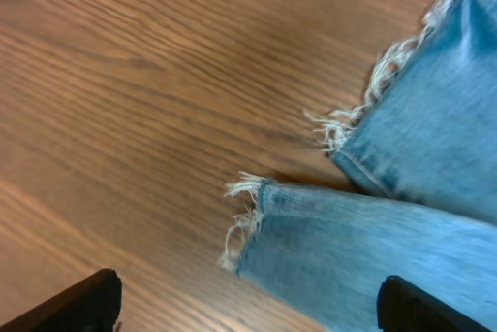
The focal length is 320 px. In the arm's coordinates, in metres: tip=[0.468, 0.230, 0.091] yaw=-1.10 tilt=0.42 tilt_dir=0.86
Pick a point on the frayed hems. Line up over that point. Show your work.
Frayed hems: pixel (264, 197)
Going straight down, the gripper lands at: (277, 221)
Gap right in the image ≈ -0.009 m
Gap up in the image ≈ 0.013 m
Image right, in the arm's axes = (cos(yaw), sin(yaw)) = (cos(-1.10), sin(-1.10)) = (0.454, -0.891)
Image up, in the arm's axes = (-sin(yaw), cos(yaw)) = (0.891, 0.454)
Move = gap right · image right + gap up · image up = -0.009 · (0.454, -0.891) + 0.013 · (0.891, 0.454) = (0.007, 0.014) m
New position = tip + move = (0.468, 0.230) + (0.007, 0.014) = (0.475, 0.244) m
Distance to move = √(0.007² + 0.014²) = 0.016 m
Lined up to begin with (within 0.02 m)? 0.016 < 0.02, so yes
